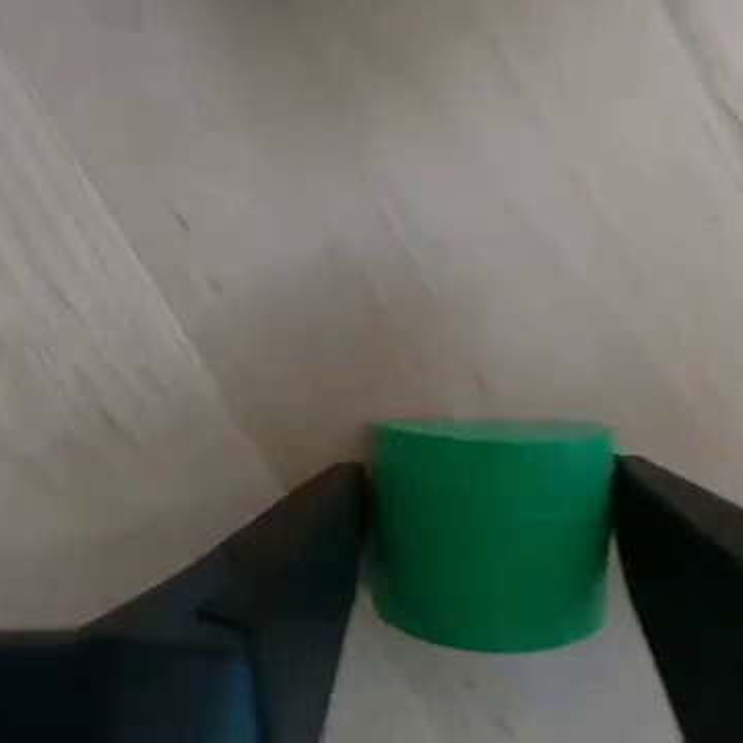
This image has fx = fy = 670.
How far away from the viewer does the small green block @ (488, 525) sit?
Approx. 8.8 centimetres.

